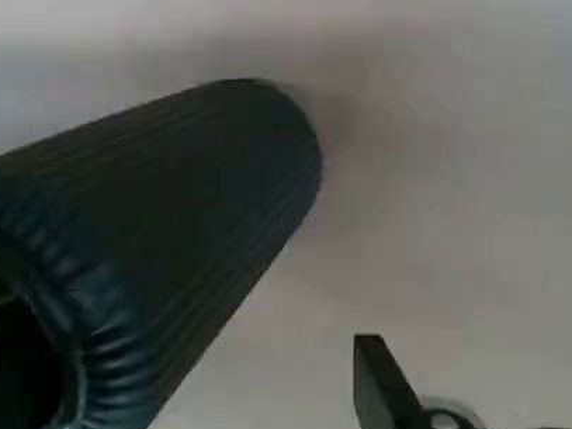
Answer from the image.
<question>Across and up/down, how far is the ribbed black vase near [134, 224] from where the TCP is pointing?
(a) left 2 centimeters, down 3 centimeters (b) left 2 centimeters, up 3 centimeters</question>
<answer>(b) left 2 centimeters, up 3 centimeters</answer>
